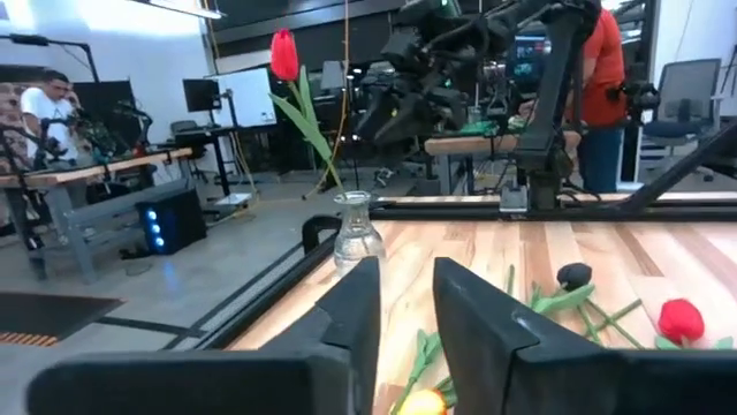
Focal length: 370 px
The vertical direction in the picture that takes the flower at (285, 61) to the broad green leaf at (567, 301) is down.
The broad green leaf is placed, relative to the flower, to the right in this shot.
